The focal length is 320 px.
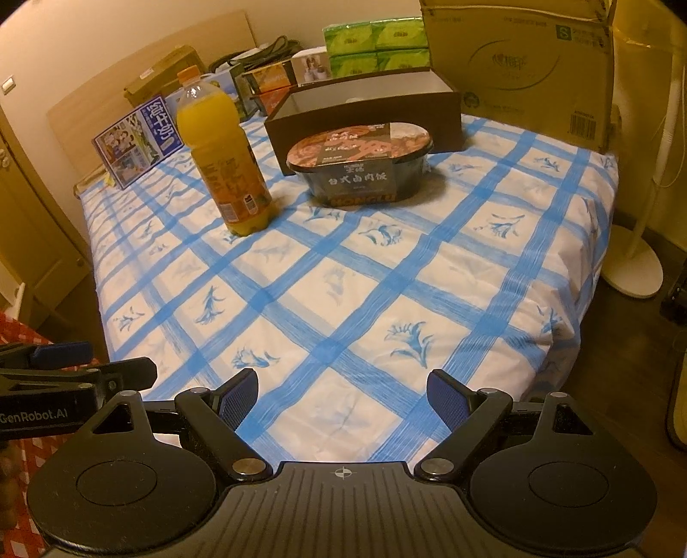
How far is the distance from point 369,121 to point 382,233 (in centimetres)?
22.5

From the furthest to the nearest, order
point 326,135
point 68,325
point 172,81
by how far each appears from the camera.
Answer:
point 68,325 > point 172,81 > point 326,135

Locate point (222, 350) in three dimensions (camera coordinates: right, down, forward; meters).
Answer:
(-0.136, 0.062, 0.347)

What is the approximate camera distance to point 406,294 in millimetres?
341

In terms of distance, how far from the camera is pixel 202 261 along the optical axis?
1.536 feet

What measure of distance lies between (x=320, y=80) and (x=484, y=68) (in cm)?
46.1

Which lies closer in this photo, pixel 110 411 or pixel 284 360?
pixel 110 411

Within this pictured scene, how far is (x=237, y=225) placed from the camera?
476 millimetres

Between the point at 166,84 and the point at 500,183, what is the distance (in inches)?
61.86

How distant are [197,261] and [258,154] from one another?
0.36 metres

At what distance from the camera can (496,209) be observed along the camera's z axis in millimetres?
397

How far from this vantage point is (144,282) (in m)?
0.47

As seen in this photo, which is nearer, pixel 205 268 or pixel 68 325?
pixel 205 268

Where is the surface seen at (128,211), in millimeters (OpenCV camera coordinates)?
(-576, -229, 709)

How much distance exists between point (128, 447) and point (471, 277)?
0.34 metres

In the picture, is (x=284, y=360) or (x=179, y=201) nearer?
(x=284, y=360)

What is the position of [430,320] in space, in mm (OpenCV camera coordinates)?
(88, 24, 311)

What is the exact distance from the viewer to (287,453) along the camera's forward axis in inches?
9.96

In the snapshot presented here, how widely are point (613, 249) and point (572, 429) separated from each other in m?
1.18

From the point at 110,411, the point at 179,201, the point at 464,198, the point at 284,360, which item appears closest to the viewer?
the point at 110,411

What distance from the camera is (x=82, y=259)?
1471 mm

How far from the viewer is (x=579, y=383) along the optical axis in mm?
675

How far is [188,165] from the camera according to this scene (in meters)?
0.79
